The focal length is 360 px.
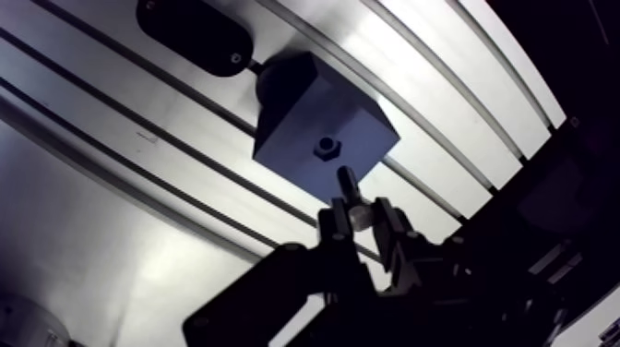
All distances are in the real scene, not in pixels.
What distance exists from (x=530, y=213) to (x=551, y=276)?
1727mm

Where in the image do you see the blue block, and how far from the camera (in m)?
(295, 111), 0.224 m

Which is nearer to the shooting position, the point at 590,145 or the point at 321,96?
the point at 321,96

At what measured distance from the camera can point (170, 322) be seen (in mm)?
448

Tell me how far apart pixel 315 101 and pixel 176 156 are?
16.1 cm

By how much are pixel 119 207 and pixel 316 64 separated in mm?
245

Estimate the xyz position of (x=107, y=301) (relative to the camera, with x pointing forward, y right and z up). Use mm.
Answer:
(421, -263, -173)

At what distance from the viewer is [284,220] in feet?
1.20

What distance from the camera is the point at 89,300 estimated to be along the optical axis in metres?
0.42

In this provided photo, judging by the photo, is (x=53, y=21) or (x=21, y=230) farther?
(x=21, y=230)

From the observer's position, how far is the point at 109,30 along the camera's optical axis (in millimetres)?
250

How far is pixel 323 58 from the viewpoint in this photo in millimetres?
276

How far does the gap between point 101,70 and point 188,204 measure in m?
0.16

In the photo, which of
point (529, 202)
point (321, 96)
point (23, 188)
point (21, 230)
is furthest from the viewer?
point (529, 202)

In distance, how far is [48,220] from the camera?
1.115 feet

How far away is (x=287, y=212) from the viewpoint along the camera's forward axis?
35.9cm

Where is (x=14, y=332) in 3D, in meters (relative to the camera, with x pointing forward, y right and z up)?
(0.382, -0.441, -0.243)

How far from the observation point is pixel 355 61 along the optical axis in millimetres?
283
